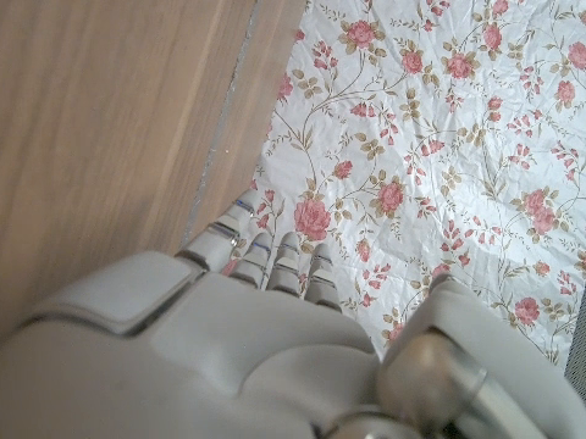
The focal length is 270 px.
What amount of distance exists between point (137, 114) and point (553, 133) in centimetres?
84.5

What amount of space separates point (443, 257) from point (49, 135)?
0.648m

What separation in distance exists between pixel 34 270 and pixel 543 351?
877 millimetres

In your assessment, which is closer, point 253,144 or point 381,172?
point 253,144

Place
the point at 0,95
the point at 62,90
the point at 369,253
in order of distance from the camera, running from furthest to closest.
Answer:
the point at 369,253, the point at 62,90, the point at 0,95

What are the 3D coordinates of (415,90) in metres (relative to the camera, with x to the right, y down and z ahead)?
(0.274, -0.264, 0.597)

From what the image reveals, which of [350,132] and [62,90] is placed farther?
[350,132]

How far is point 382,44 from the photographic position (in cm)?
59.6

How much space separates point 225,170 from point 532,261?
0.700 m

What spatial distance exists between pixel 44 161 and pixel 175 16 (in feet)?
0.364

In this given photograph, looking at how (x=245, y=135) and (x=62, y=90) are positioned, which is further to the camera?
(x=245, y=135)

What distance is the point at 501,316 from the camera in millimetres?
589

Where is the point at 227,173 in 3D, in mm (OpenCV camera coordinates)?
(-87, -56, 375)

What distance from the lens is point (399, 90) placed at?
0.595 metres

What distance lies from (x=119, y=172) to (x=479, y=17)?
2.620 feet

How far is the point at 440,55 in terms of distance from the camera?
0.602 meters

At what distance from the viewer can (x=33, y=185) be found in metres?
0.116

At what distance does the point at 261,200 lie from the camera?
1.862 ft

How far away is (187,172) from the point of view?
0.251 meters

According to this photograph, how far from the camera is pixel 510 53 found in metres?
0.613

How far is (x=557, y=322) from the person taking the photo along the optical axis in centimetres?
59.0

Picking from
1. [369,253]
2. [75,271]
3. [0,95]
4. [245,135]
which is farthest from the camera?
[369,253]

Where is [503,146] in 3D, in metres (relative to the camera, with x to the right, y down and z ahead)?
(0.487, -0.155, 0.603)
